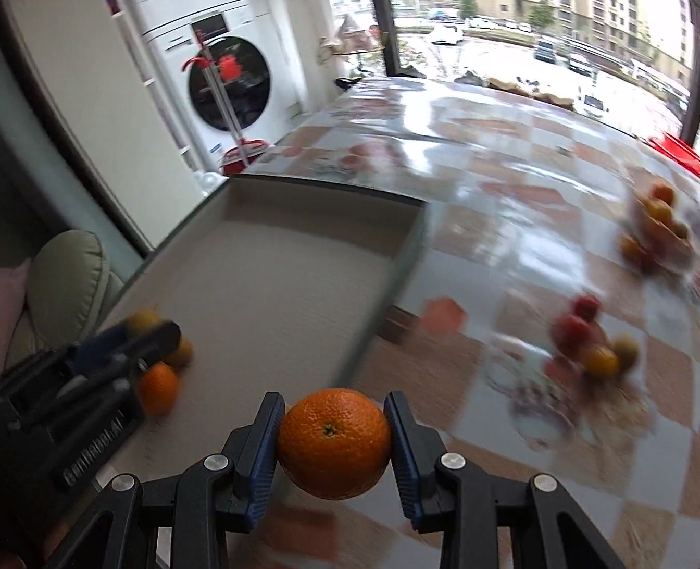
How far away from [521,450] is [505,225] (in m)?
0.184

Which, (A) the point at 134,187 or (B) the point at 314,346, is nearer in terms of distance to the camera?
(B) the point at 314,346

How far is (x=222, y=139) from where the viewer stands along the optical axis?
1.273m

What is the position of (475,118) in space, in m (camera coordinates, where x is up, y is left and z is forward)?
(0.246, -0.182, 0.397)

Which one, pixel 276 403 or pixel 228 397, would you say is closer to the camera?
pixel 276 403

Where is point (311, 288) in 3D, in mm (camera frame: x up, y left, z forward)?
(-3, 29, 237)

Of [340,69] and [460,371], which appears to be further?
[340,69]

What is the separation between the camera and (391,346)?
0.660ft

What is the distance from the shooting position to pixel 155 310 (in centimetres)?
24.9

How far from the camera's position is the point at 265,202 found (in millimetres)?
308

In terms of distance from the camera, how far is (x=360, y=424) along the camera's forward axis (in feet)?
0.296

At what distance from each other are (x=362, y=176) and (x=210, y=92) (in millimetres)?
1225

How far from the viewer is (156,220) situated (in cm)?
86.2

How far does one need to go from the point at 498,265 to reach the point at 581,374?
4.07 inches

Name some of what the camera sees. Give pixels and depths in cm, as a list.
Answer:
- orange [334,443]: 8.5 cm

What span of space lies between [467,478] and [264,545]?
139 millimetres

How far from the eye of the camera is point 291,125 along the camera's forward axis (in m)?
1.672

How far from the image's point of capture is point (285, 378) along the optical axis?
19.3cm
